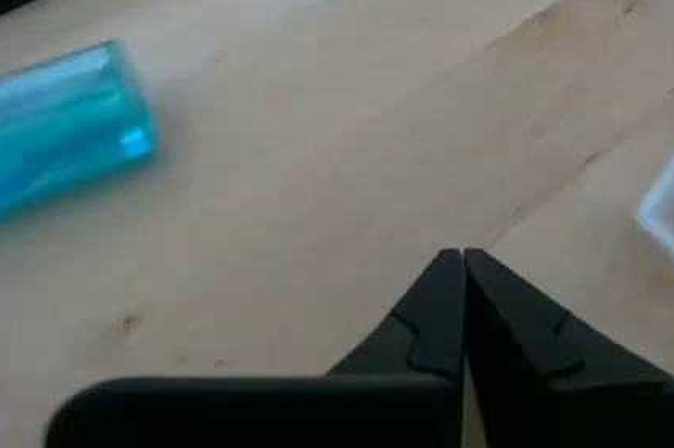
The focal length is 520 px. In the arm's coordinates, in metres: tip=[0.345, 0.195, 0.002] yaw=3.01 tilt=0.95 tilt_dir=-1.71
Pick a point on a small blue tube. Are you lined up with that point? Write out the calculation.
Small blue tube: at (10, 148)
Where the gripper would land if lowered straight down: (457, 272)
Gap right in the image ~ -0.107 m
Gap up in the image ~ 0.030 m
Image right, in the arm's axes = (cos(yaw), sin(yaw)) = (cos(3.01), sin(3.01)) = (-0.991, 0.131)
Image up, in the arm's axes = (-sin(yaw), cos(yaw)) = (-0.131, -0.991)
Move = gap right * image right + gap up * image up = -0.107 * (-0.991, 0.131) + 0.030 * (-0.131, -0.991) = (0.102, -0.044) m
Goal = tip + move = (0.345, 0.195) + (0.102, -0.044) = (0.447, 0.151) m
Distance to move = sqrt(0.102**2 + (-0.044)**2) = 0.111 m
Lined up (within 0.02 m)? 0.111 >= 0.02, so no
